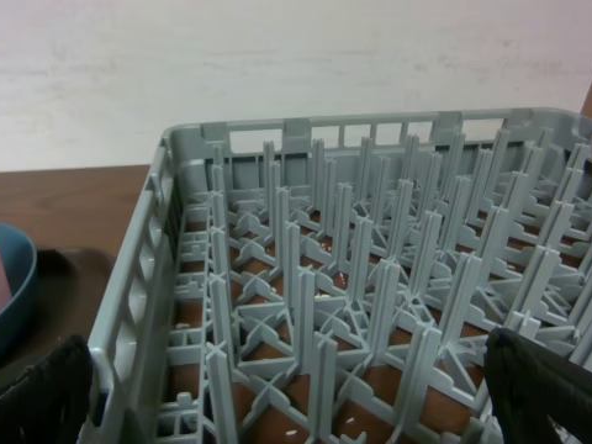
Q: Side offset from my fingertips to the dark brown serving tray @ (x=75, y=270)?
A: left by 19.6 centimeters
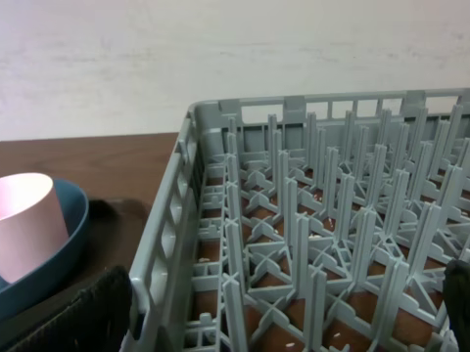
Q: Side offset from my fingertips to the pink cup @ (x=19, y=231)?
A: left by 21.1 centimeters
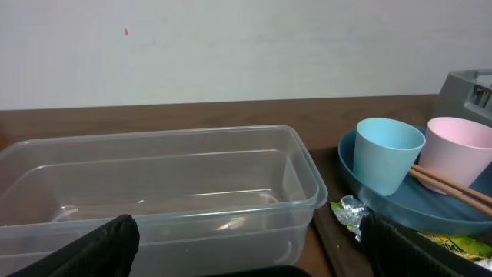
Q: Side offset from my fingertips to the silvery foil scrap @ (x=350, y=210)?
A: right by 12.0 centimeters
